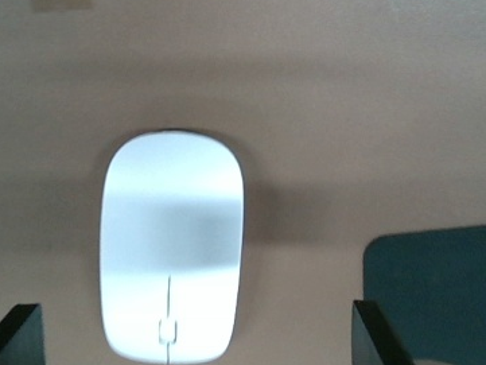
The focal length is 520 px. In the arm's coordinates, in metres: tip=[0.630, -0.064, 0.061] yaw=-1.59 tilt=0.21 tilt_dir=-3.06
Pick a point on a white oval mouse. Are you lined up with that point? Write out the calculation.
White oval mouse: pixel (172, 189)
Spot straight below the gripper: (205, 224)
Offset right in the image ≈ -0.013 m
Offset up in the image ≈ 0.016 m
Image right, in the arm's axes = (cos(yaw), sin(yaw)) = (cos(-1.59), sin(-1.59)) = (-0.019, -1.000)
Image up, in the arm's axes = (-sin(yaw), cos(yaw)) = (1.000, -0.019)
Move = offset right · image right + offset up · image up = -0.013 · (-0.019, -1.000) + 0.016 · (1.000, -0.019) = (0.016, 0.013) m
Target = tip + move = (0.630, -0.064) + (0.016, 0.013) = (0.646, -0.051) m
Distance to move = √(0.016² + 0.013²) = 0.021 m
Lined up (within 0.02 m)? 0.021 ≥ 0.02, so no
